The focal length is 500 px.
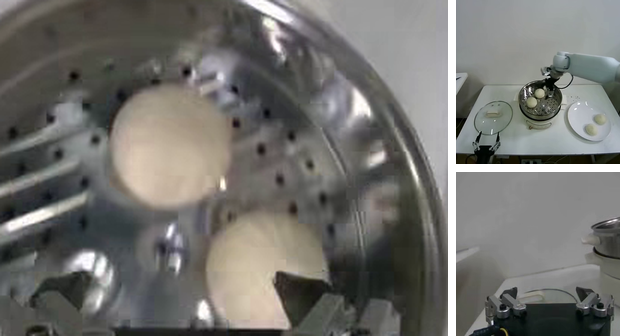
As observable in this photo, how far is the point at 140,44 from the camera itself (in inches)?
12.77

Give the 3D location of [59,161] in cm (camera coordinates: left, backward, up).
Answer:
(10.3, -29.9, 0.4)

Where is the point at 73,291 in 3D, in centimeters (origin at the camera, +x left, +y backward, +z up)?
(5.8, -18.6, -4.8)

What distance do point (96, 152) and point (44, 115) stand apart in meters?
0.04

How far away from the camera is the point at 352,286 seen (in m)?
0.33

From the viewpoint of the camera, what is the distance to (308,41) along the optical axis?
0.30m

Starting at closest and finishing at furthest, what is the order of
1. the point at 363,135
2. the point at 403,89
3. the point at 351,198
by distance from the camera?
1. the point at 363,135
2. the point at 351,198
3. the point at 403,89

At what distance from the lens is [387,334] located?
0.16 metres

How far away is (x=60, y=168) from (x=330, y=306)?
18.7 cm

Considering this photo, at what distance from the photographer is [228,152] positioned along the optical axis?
0.30 metres

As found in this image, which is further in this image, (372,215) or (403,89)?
(403,89)

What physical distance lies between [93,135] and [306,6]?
15.4 centimetres

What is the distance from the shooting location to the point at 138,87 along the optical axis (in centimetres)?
32.2

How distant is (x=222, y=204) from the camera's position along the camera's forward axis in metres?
0.33

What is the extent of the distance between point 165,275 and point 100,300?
0.141 feet

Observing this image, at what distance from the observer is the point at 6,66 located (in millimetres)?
267

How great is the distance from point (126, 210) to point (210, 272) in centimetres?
6.5

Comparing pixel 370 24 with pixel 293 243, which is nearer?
pixel 293 243

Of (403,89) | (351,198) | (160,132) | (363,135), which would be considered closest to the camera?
(160,132)

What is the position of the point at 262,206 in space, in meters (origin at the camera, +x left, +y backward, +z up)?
(-0.024, -0.334, -0.025)

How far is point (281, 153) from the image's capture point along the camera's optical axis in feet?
1.13

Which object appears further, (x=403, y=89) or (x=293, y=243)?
(x=403, y=89)

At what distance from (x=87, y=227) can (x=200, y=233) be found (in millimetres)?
72
